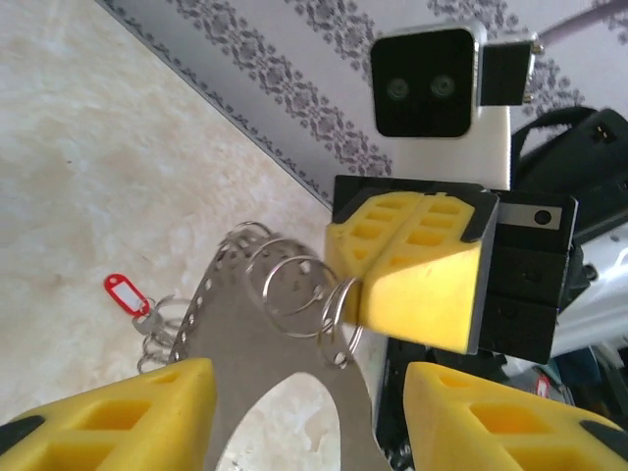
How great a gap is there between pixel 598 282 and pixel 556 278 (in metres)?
0.155

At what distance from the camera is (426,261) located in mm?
106

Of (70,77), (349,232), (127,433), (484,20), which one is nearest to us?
(127,433)

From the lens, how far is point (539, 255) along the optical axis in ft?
0.498

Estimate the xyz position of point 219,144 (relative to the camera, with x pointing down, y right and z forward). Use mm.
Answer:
(-139, -130, 570)

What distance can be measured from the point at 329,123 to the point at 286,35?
15.5 centimetres

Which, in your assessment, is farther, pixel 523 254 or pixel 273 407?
pixel 273 407

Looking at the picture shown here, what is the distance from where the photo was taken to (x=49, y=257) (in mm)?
329

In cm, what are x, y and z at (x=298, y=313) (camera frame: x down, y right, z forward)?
(2.1, -0.2, 11.0)

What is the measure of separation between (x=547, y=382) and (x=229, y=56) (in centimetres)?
91.9

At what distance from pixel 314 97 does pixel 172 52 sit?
0.268 m

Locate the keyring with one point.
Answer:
[327,330]

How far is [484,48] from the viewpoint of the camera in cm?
14.4

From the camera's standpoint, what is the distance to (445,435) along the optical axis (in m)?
0.069

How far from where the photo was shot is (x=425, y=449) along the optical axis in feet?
0.265

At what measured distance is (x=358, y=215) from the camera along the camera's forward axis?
13.8cm

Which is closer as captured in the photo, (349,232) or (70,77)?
(349,232)

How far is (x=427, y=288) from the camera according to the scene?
0.350 ft
